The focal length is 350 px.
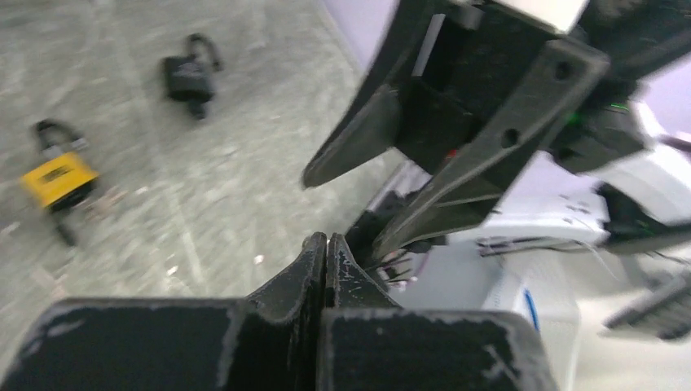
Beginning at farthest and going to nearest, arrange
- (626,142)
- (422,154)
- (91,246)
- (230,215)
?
(230,215) → (91,246) → (626,142) → (422,154)

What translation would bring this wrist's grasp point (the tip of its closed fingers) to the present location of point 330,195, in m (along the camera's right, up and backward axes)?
(-0.017, 0.022, -0.423)

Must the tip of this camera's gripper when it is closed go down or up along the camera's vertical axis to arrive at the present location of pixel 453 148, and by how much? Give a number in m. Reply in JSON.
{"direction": "up", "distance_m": 0.046}

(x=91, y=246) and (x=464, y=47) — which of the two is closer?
(x=464, y=47)

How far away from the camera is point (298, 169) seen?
54.3 centimetres

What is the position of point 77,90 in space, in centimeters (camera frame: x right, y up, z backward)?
(-28.5, 11.5, -37.1)

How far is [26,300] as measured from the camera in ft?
0.998

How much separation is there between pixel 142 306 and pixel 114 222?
39.5 centimetres

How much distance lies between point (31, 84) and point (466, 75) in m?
0.410

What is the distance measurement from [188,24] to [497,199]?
1.568ft

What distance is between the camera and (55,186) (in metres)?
0.315

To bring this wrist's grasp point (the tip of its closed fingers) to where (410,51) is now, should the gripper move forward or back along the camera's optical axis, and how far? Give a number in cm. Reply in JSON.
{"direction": "forward", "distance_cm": 3.0}

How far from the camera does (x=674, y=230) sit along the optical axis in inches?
15.12

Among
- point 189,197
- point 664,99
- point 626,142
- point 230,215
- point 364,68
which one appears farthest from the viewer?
point 364,68

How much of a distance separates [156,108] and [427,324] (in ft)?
1.539

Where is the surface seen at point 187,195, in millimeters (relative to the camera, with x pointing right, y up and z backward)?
(-188, 2, -419)

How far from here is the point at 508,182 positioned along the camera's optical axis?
0.185 m

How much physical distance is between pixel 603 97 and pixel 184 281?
421 mm

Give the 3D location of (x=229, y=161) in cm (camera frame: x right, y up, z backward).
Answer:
(-15.3, 4.8, -46.7)

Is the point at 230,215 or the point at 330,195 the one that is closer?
the point at 230,215

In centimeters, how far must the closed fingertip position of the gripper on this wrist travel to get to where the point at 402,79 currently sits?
9.9

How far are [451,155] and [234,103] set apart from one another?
0.376m

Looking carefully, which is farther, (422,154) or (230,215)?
(230,215)

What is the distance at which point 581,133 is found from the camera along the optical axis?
0.252m

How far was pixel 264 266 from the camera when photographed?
1.517 ft

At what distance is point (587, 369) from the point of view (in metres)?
1.296

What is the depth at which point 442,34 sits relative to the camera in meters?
0.189
